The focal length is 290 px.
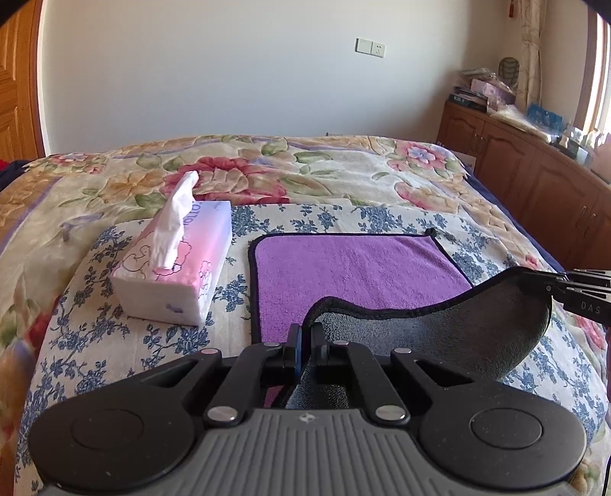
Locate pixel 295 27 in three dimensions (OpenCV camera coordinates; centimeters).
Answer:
(-6.5, -118.3, 105.0)

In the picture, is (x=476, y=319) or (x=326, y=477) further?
(x=476, y=319)

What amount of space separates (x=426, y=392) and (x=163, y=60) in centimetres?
159.4

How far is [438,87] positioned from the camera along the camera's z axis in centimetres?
135.7

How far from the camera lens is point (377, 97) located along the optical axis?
137.6 centimetres

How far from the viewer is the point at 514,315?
7.87 inches

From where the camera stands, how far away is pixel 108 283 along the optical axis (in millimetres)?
268

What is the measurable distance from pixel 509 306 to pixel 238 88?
4.828 feet

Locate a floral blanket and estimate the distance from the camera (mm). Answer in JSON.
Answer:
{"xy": [306, 171], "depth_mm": 638}

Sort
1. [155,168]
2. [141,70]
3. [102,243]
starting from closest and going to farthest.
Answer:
1. [102,243]
2. [155,168]
3. [141,70]

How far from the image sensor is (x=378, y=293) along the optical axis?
11.94 inches

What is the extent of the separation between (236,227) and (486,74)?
168.9cm

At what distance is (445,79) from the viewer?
1.32 m

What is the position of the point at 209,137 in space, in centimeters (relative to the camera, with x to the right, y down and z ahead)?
(-27.5, -35.3, 70.3)

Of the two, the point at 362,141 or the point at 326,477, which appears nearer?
the point at 326,477

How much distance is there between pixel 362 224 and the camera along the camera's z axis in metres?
0.43

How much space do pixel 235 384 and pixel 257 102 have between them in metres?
1.51

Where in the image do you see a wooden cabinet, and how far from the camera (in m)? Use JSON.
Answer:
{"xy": [535, 183], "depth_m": 0.932}

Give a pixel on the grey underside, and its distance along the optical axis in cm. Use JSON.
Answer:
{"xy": [450, 336], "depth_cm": 19.1}

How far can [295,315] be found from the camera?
0.875 ft

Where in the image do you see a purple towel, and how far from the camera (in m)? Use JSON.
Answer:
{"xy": [354, 267], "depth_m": 0.336}
